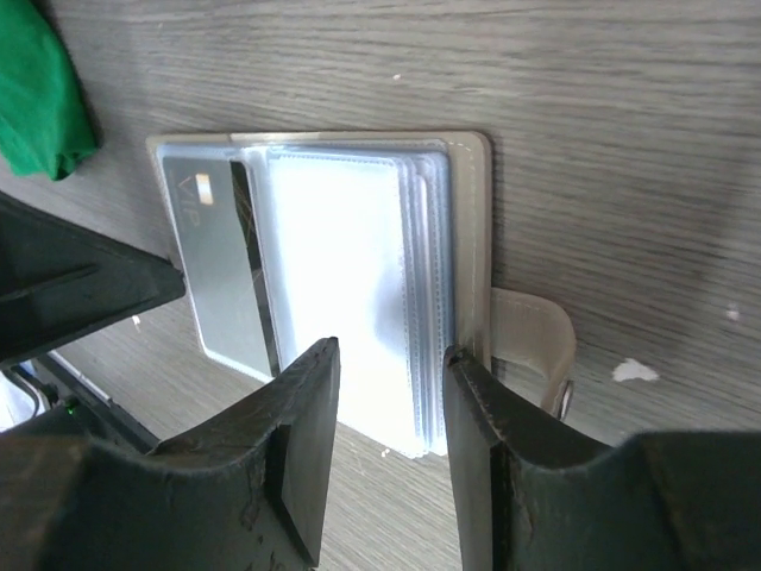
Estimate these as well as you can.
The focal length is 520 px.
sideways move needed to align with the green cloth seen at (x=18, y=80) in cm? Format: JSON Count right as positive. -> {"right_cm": -18.4}
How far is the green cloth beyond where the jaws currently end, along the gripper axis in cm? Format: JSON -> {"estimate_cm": 15.9}
